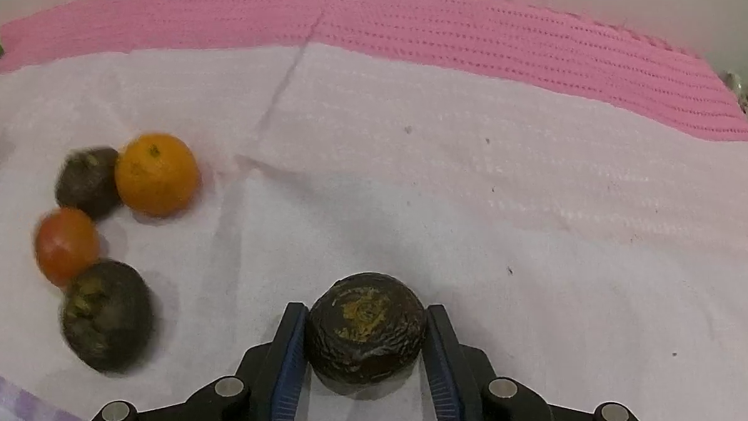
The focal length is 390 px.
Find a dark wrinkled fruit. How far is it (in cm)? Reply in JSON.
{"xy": [367, 326], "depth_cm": 10.2}
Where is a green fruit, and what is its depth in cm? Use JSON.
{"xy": [85, 184], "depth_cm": 14.2}
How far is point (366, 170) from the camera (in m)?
0.178
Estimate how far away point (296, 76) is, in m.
0.219
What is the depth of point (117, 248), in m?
0.145
